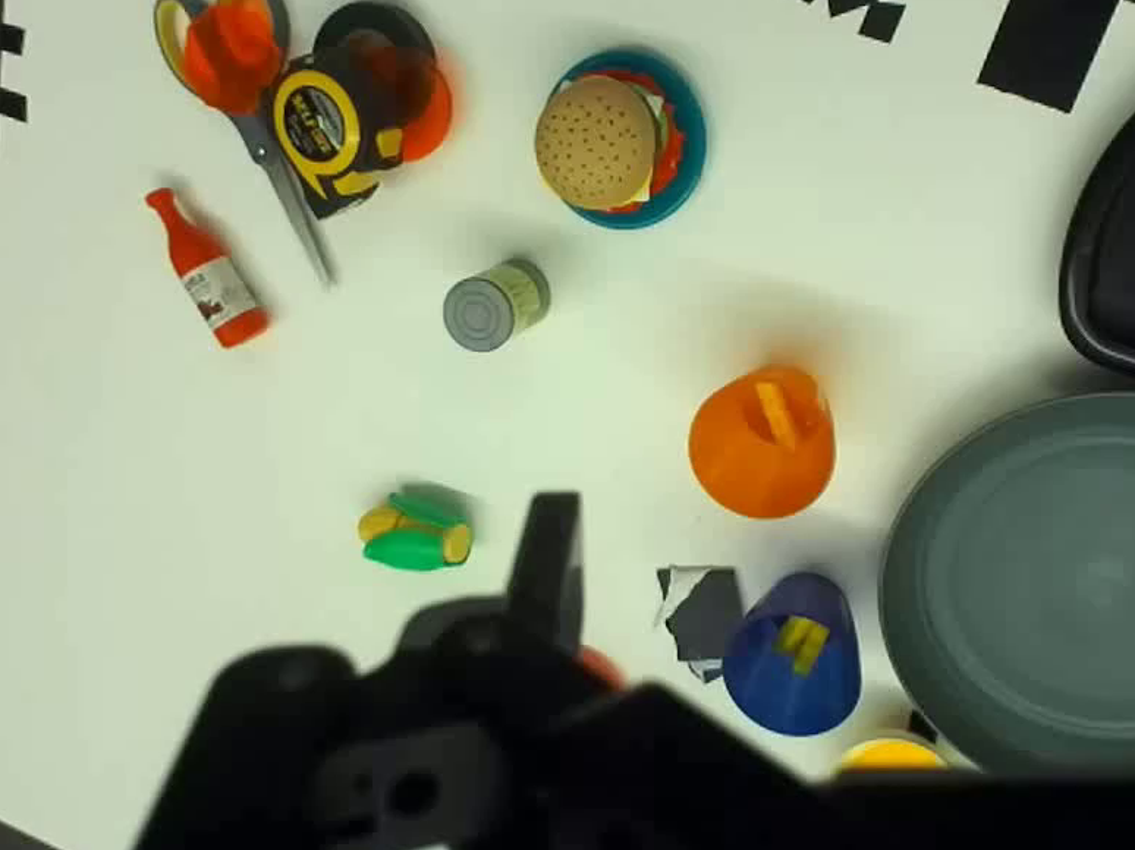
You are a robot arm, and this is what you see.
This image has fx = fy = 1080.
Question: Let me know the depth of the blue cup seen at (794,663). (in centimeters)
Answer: 64.2 cm.

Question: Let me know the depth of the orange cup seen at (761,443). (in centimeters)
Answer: 63.7 cm.

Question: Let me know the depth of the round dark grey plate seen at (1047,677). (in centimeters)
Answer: 63.9 cm.

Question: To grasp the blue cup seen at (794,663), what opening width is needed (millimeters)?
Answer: 79 mm.

